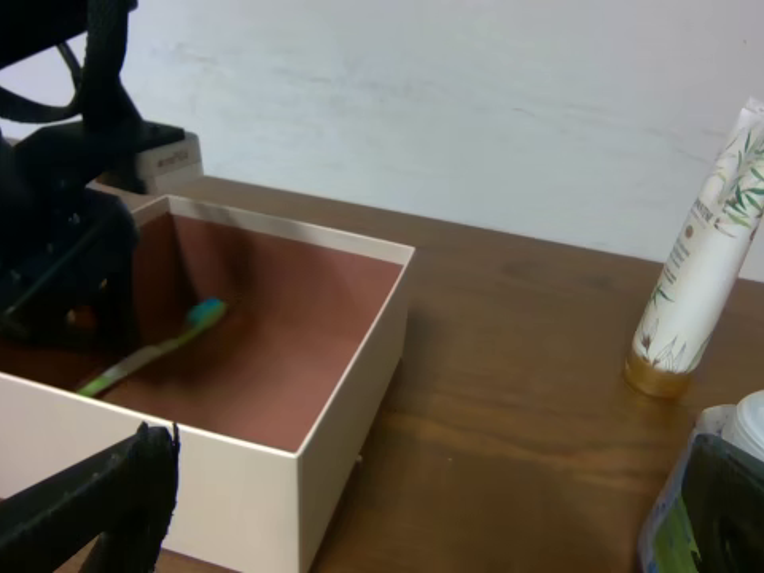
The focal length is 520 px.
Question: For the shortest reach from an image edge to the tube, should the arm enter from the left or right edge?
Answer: right

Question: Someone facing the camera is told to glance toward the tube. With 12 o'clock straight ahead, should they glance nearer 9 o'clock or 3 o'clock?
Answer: 9 o'clock

